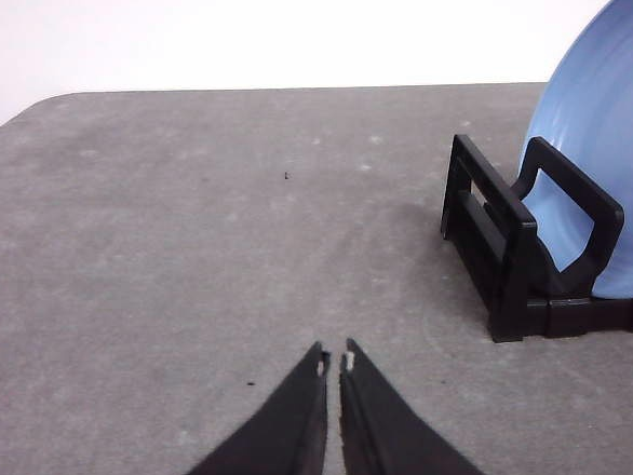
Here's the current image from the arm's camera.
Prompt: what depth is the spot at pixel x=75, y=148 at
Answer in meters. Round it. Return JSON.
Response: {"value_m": 0.54}

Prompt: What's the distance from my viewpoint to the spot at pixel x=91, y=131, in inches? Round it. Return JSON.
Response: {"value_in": 23}

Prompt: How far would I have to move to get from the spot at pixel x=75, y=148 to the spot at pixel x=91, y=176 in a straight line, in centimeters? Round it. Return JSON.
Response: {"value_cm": 9}

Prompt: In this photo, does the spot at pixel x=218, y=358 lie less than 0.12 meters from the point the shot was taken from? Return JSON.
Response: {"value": false}

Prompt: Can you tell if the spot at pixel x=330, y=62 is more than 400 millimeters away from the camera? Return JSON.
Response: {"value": true}

